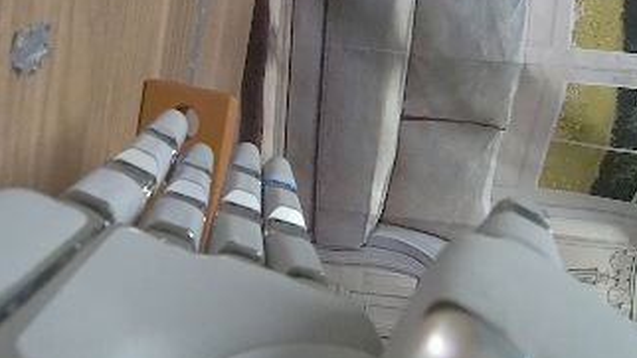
> Tell me the distance from the viewpoint to pixel (232, 30).
A) 0.78 meters B) 0.22 meters C) 0.33 meters D) 0.51 meters
D)
> the depth at pixel (194, 82)?
A) 0.12 meters B) 0.26 meters C) 0.18 meters D) 0.39 meters
D)
> Distance, pixel (329, 155) to pixel (424, 74)?
A) 0.28 meters B) 0.17 meters C) 0.44 meters D) 0.70 meters
B)
> Report the depth value at pixel (424, 74).
A) 0.62 meters B) 0.32 meters C) 0.16 meters D) 1.22 meters
A)
> Looking at this photo, what's the depth of pixel (620, 194)?
A) 0.43 meters B) 0.94 meters C) 1.39 meters D) 0.63 meters
D)
> Say the depth of pixel (125, 107).
A) 0.25 meters B) 0.38 meters
A)
> Looking at this photo, what's the depth of pixel (509, 80)?
A) 0.60 meters B) 0.36 meters
A)
> How much is the distance from pixel (232, 30) to pixel (620, 194)?
A) 0.58 meters B) 0.26 meters
A)
